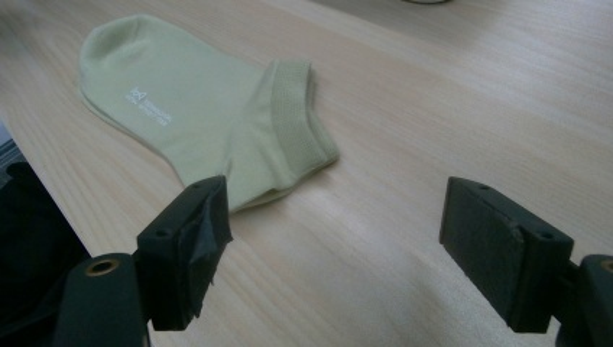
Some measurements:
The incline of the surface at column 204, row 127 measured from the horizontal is 3°.
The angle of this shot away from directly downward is 32°.
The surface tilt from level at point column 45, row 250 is 15°.
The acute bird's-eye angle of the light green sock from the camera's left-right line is 33°.
